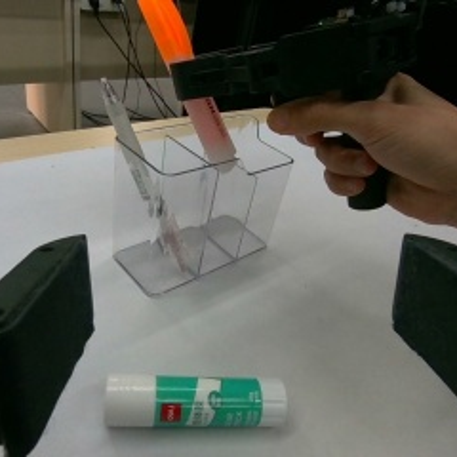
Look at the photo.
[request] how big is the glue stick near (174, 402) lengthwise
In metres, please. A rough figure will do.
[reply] 0.09
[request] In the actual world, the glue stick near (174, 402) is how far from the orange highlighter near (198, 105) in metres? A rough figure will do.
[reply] 0.18
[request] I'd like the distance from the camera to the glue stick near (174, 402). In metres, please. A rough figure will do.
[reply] 0.21
